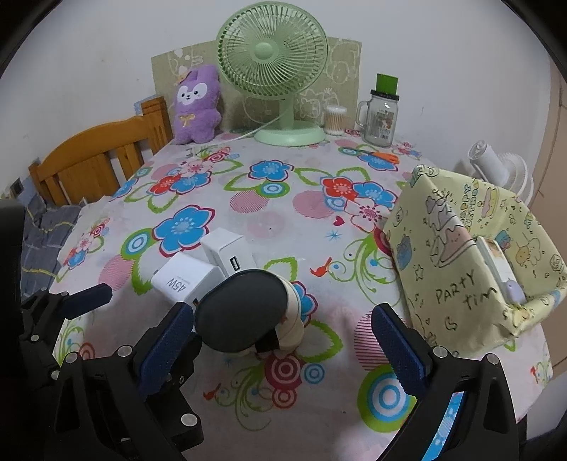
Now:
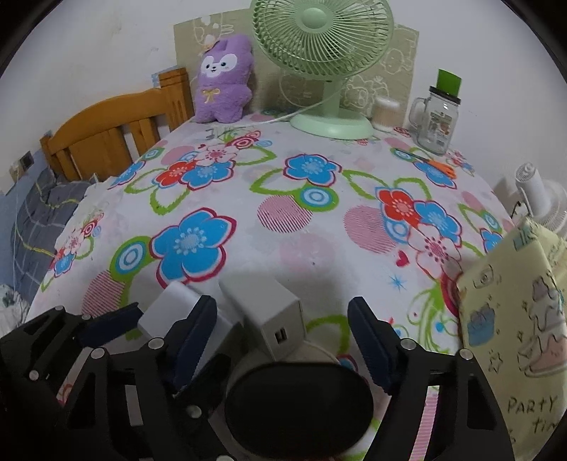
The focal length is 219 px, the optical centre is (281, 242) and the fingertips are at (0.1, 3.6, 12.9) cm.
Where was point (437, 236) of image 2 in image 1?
[372, 204]
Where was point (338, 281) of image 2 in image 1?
[288, 238]
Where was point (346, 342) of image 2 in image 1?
[295, 272]
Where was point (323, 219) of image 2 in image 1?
[277, 202]
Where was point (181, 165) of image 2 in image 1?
[169, 178]
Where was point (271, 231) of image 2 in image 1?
[240, 213]
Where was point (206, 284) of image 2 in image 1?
[195, 250]
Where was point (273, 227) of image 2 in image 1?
[241, 210]
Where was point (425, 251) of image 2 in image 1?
[360, 214]
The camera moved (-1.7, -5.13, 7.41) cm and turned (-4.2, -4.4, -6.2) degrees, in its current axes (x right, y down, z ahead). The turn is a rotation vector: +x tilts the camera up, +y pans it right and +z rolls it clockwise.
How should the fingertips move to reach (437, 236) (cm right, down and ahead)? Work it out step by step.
In image 1: (372, 204)
Lens distortion: too large to triangulate
Depth ≈ 19.6 cm
Right of the camera ≈ 17.2 cm
Down from the camera ≈ -0.7 cm
Offset = (right, down, depth) - fingertips = (17.2, -0.7, 19.6) - (0.1, 3.6, 12.9) = (17.1, -4.3, 6.7) cm
Would the fingertips close on that exact spot? no
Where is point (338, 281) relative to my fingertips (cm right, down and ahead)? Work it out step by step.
In image 1: (288, 238)
Lens distortion: small
Without the rotation = (288, 238) rotated by (4.2, 4.4, 6.2) degrees = (306, 224)
Disparity in y = 224 - 281 = -57 px
Pixels from centre = 224 - 242 = -18 px
Depth = (focal length * move down - pixels from centre * move ahead) / disparity = (219 * (-5.13) - (-18) * 7.41) / (-57) = (-1123.47 - (-133.38)) / (-57) = -990.09 / (-57) = 17.4 cm
Right of the camera = (x - centre x) * depth / focal length = (338 - 281) * 17.4 / 219 = 4.5 cm
Down from the camera = (y - centre y) * depth / focal length = (281 - 242) * 17.4 / 219 = 3.1 cm
Offset = (right, down, depth) - fingertips = (4.5, 3.1, 17.4) - (0.1, 3.6, 12.9) = (4.4, -0.5, 4.5) cm
Would the fingertips close on that exact spot? no
